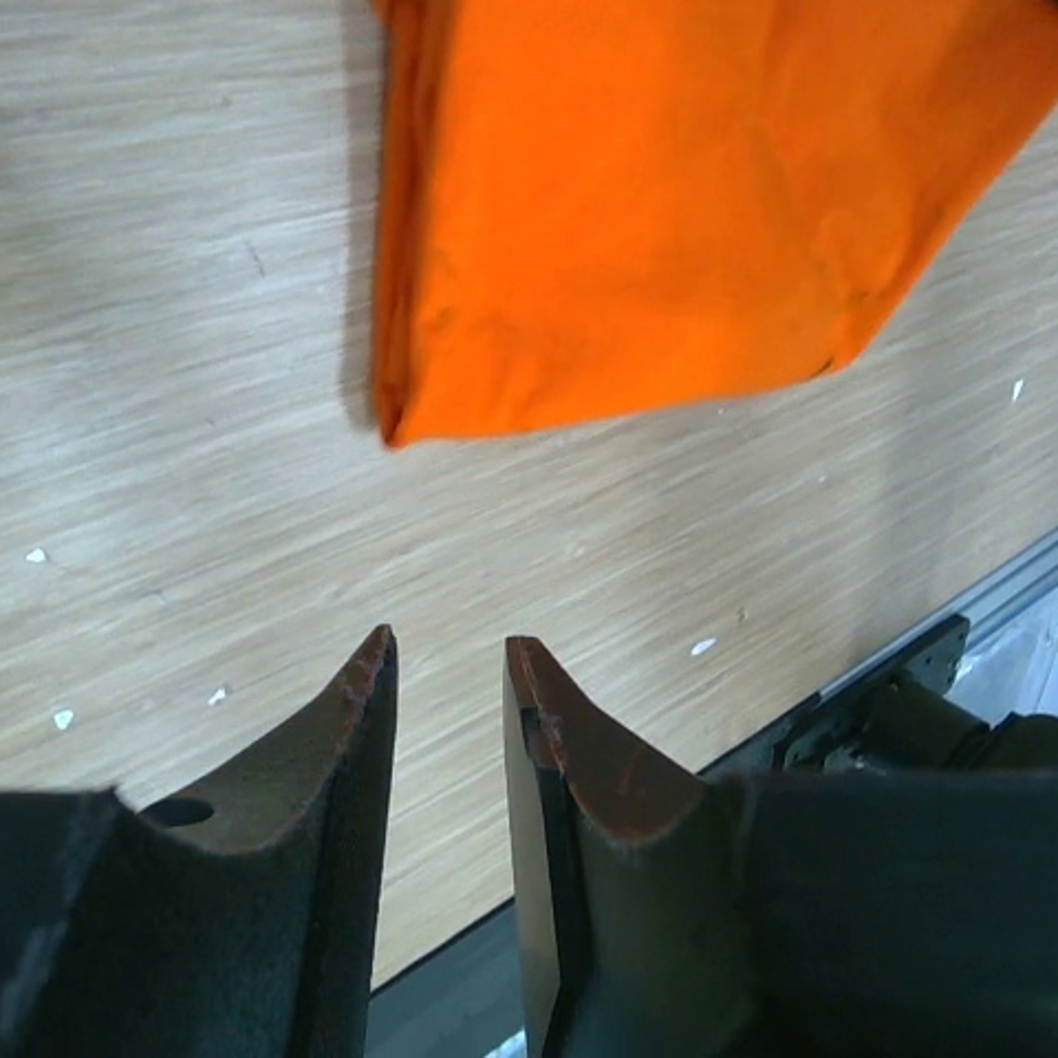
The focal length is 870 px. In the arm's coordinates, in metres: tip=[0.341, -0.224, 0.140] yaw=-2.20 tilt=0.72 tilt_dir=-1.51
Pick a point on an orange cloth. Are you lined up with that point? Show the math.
Orange cloth: at (655, 203)
Going straight down, the gripper lands at: (204, 438)
Offset right in the picture ≈ 0.145 m
Offset up in the picture ≈ 0.057 m
Picture right, in the arm's axes = (cos(yaw), sin(yaw)) = (cos(-2.20), sin(-2.20)) = (-0.589, -0.808)
Picture up, in the arm's axes = (-sin(yaw), cos(yaw)) = (0.808, -0.589)
Move = offset right × picture right + offset up × picture up = 0.145 × (-0.589, -0.808) + 0.057 × (0.808, -0.589) = (-0.039, -0.151) m
Target = tip + move = (0.341, -0.224) + (-0.039, -0.151) = (0.302, -0.375) m
Length of the move = √((-0.039)² + (-0.151)²) = 0.156 m
Lined up (within 0.02 m)? 0.156 ≥ 0.02, so no
